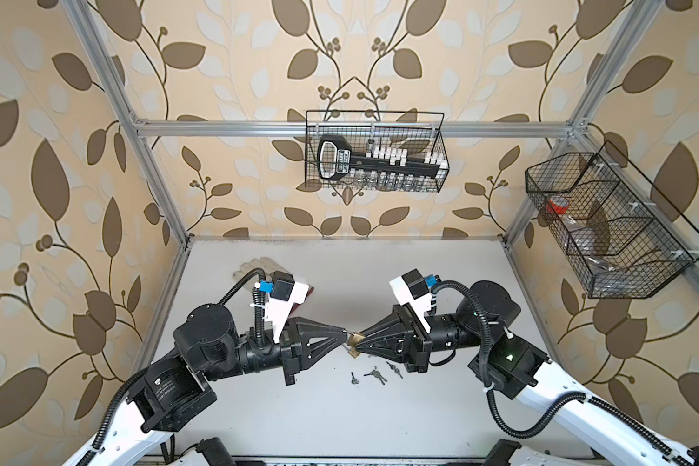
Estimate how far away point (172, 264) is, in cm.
122.8
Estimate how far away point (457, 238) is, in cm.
127.0
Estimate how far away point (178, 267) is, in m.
1.213
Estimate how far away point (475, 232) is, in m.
1.249
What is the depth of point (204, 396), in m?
0.433
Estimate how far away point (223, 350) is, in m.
0.422
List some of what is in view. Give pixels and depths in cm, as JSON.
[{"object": "black padlock loose keys", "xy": [376, 374], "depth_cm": 90.8}]
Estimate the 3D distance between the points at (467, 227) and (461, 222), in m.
0.035
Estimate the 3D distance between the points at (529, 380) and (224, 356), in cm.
41.2
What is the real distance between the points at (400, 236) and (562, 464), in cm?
83.9
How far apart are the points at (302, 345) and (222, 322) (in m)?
0.122
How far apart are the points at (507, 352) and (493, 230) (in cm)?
86.7
